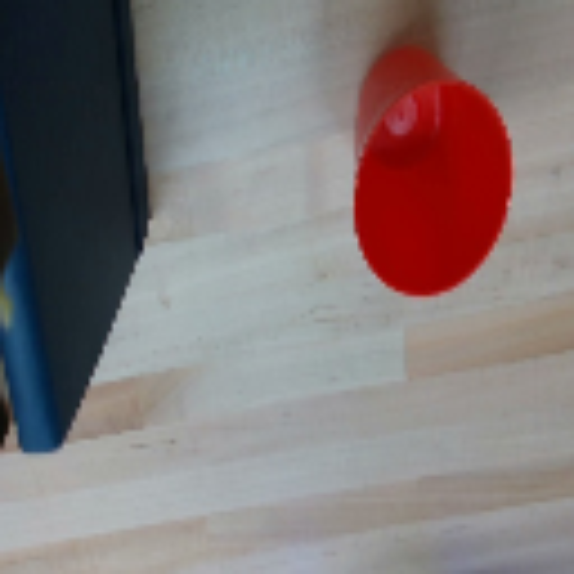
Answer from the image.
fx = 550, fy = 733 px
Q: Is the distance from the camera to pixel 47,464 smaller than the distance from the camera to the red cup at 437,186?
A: no
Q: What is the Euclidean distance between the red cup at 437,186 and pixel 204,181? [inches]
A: approx. 5.8in
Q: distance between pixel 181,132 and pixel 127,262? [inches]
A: approx. 3.0in
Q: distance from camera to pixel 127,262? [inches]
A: approx. 12.3in
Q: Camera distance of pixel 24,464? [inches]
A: approx. 17.1in
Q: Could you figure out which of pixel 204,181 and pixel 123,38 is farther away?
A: pixel 204,181
